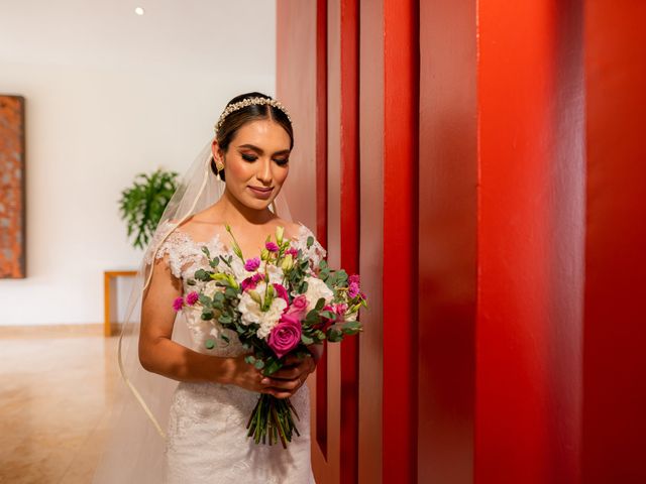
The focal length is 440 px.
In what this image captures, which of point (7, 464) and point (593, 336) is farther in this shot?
point (7, 464)

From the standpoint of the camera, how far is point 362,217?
1493mm

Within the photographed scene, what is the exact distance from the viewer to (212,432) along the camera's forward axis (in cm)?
119

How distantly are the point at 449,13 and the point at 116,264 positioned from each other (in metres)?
5.99

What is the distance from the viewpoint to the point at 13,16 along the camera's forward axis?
445 centimetres

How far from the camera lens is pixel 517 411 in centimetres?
91

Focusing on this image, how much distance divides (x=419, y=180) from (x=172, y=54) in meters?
5.24

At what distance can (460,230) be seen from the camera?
0.96 meters

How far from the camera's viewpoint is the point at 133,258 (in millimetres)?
6086

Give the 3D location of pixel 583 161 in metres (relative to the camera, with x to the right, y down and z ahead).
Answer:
(0.54, -0.17, 0.92)

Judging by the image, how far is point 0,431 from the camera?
3143 millimetres

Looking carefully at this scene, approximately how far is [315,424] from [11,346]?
16.3 ft

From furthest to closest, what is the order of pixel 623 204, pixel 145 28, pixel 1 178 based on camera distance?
pixel 1 178 → pixel 145 28 → pixel 623 204

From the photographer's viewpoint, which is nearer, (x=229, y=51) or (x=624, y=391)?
(x=624, y=391)

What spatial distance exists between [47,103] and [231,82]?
241 centimetres

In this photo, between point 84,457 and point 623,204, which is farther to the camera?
point 84,457

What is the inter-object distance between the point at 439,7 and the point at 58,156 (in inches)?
242

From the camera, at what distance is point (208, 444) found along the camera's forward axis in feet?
3.90

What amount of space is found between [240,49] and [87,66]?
2180 millimetres

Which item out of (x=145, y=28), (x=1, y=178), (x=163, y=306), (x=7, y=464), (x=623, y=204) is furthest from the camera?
(x=1, y=178)

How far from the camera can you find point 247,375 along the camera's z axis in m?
1.08

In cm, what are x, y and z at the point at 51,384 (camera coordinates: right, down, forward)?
(-253, 133, 412)

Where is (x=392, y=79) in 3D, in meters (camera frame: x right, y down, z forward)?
(0.20, -0.46, 1.26)
